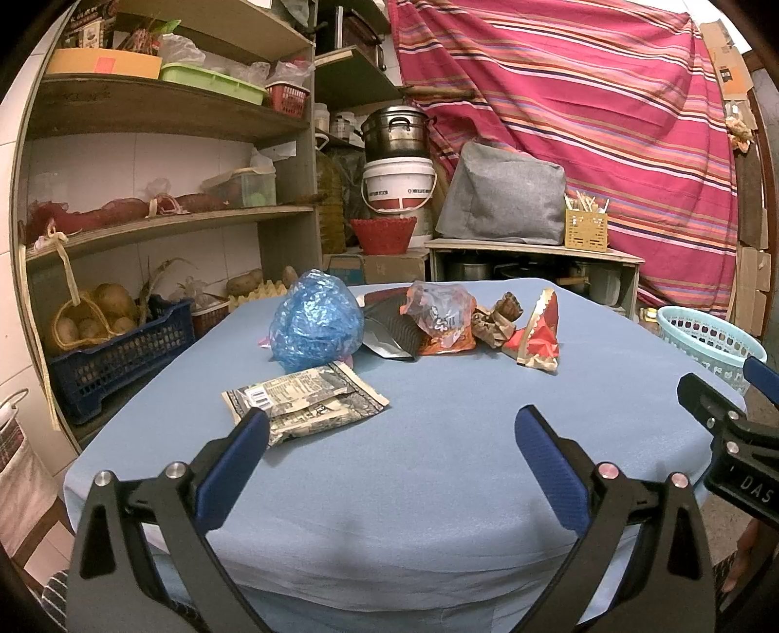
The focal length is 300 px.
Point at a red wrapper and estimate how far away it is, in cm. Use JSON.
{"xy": [534, 345], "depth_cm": 28.6}
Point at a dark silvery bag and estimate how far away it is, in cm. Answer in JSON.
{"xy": [504, 196], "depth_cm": 91.8}
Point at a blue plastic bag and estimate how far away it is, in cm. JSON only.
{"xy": [317, 324], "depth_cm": 30.1}
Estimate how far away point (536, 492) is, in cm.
14.9
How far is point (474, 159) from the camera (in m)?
0.95
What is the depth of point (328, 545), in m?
0.13
